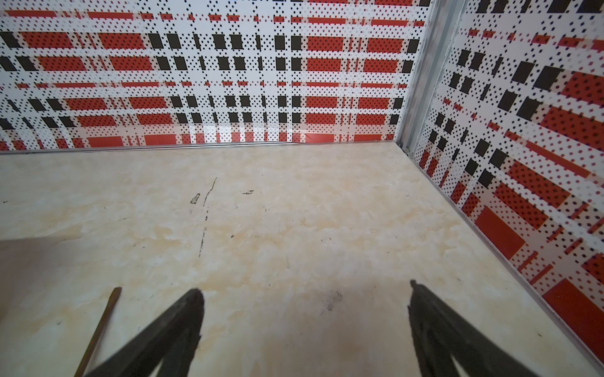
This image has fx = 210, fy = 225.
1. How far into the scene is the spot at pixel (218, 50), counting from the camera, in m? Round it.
0.39 m
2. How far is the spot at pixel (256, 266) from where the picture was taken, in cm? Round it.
24 cm
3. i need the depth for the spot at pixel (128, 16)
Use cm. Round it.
35 cm
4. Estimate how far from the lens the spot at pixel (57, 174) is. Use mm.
409 mm
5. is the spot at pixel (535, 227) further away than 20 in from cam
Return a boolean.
False
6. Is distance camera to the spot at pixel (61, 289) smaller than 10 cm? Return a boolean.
False
